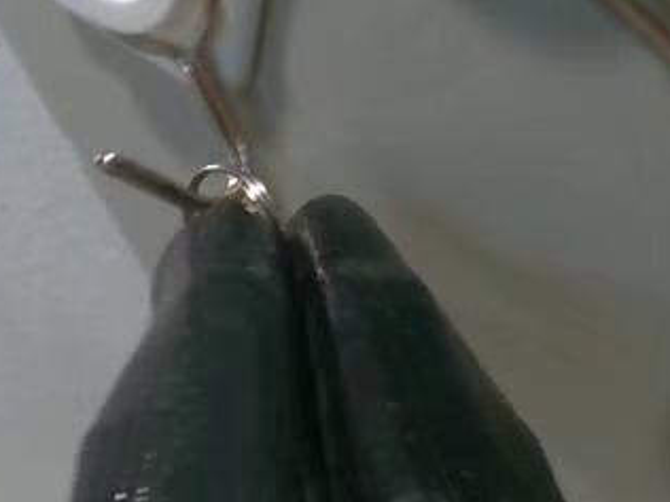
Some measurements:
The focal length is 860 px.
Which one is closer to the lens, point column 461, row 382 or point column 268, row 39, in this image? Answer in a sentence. It's point column 461, row 382.
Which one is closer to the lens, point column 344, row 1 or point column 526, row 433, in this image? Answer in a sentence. It's point column 526, row 433.
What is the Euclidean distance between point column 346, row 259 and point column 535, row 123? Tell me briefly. About 2.5 cm.
